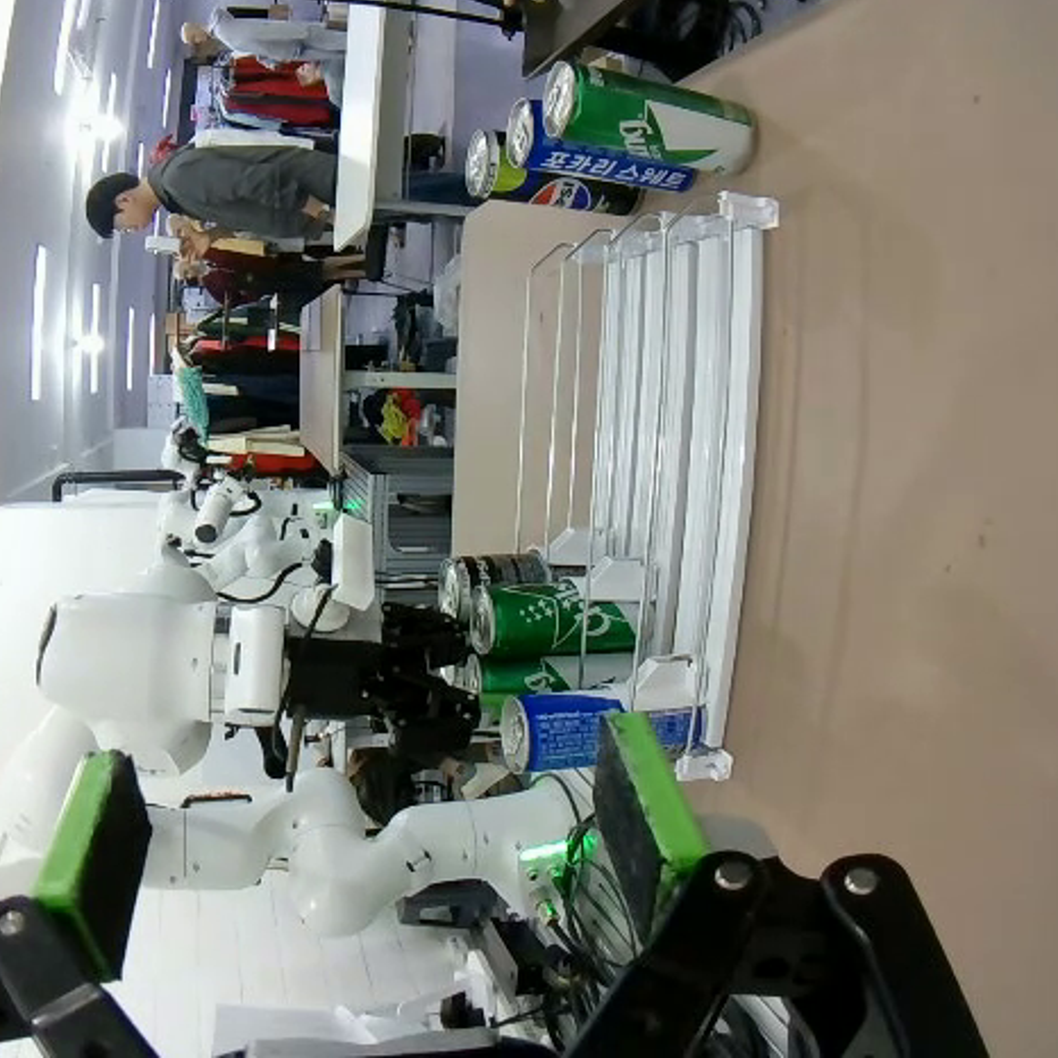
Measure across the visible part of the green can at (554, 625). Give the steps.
True size ≈ 5.0 cm
Edges: (552, 584), (556, 652)
Apparent size = √((556 - 552)² + (652 - 584)²) = 68 px
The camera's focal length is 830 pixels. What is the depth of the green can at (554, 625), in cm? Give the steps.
Distance from the camera = focal length × true size / apparent size = 830 × 5.0 / 68 = 61.0 cm
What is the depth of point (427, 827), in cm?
105.4
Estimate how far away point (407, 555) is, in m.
2.765
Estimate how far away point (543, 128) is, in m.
0.496
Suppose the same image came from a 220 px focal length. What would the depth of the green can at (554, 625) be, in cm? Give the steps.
Distance from the camera = focal length × true size / apparent size = 220 × 5.0 / 68 = 16.2 cm
